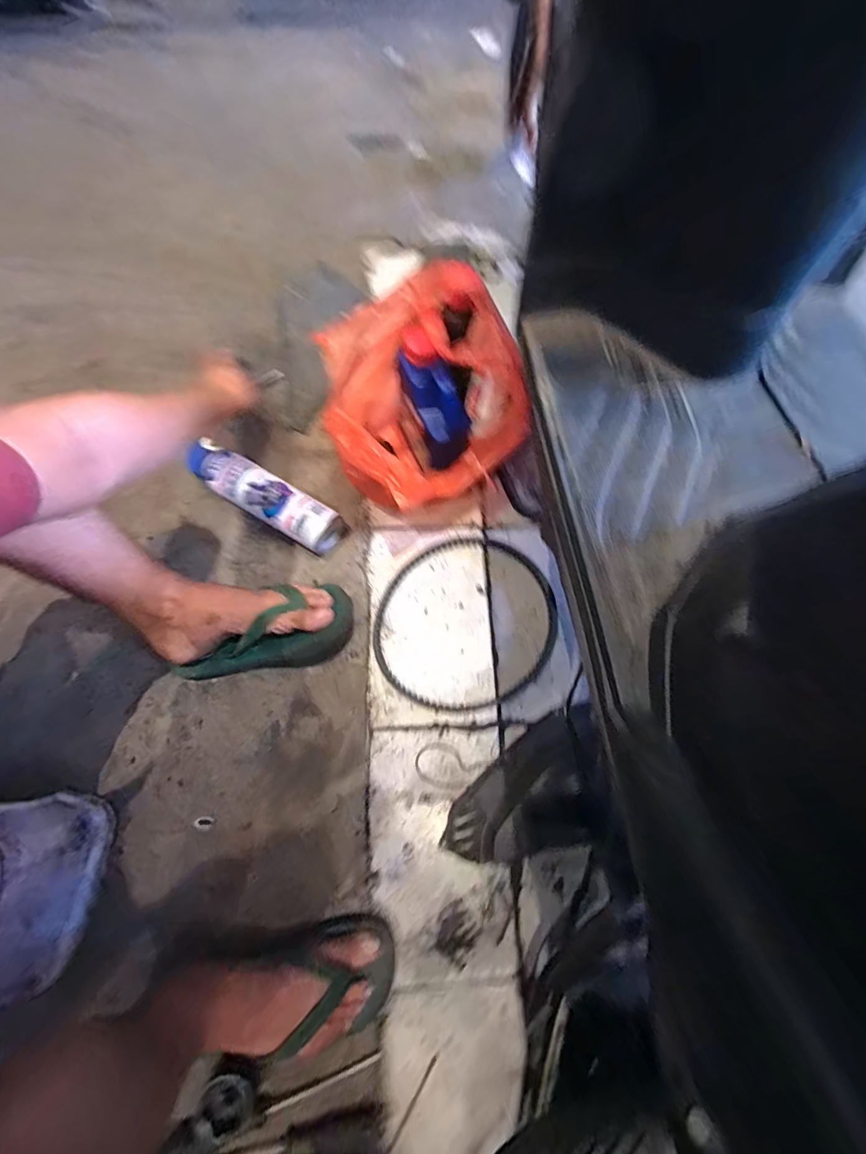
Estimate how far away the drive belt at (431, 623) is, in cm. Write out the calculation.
Opposite edges: (372, 623), (559, 623)
True size ≈ 27.5 cm
Size in pixels = 559 − 372 = 187 px
Focal length ≈ 440 px
Distance = focal length × true size / size in pixels = 440 × 27.5 / 187 = 64.7 cm
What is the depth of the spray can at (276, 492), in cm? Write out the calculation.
Opposite edges: (189, 451), (340, 541)
True size ≈ 25.7 cm
Size in pixels = √((340 − 189)² + (541 − 451)²) = 176 px
Distance = focal length × true size / size in pixels = 440 × 25.7 / 176 = 64.2 cm
